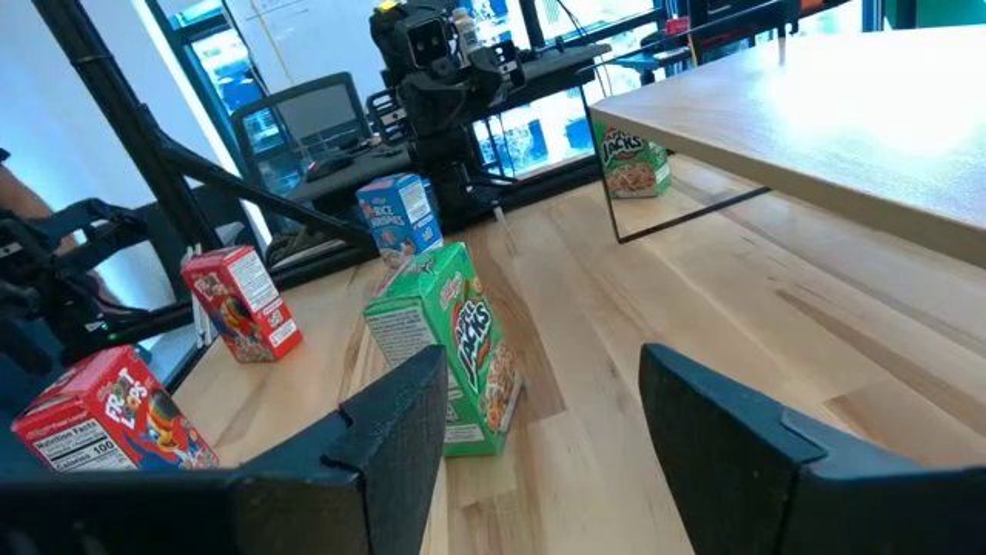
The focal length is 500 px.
Query: how far away is the blue cereal box at (x=395, y=205) from the red box at (x=227, y=278)
A) 49.0 cm
B) 19.0 cm
C) 30.5 cm
D) 11.8 cm
Result: B
Query: Report the depth value at the blue cereal box at (x=395, y=205).
A) 98.5 cm
B) 33.3 cm
C) 57.3 cm
D) 19.4 cm
Result: C
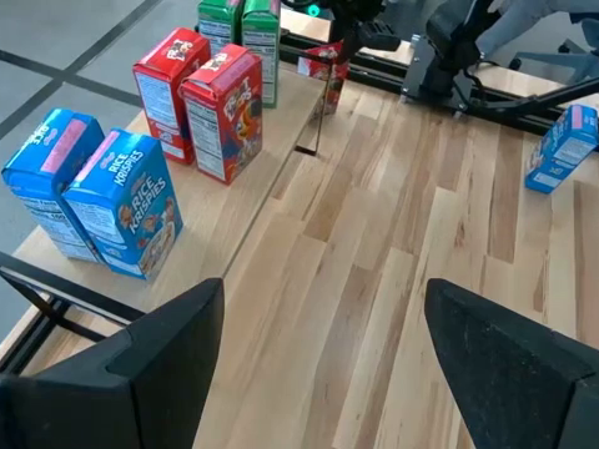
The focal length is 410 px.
Query: how far away is the blue rectangular cardboard cereal box at (x=45, y=164) from the red box at (x=222, y=89)
A) 7.2 cm
B) 15.4 cm
C) 3.3 cm
Result: B
Query: Report the depth value at the green cereal box at (x=261, y=31).
A) 28.0 cm
B) 42.8 cm
Result: B
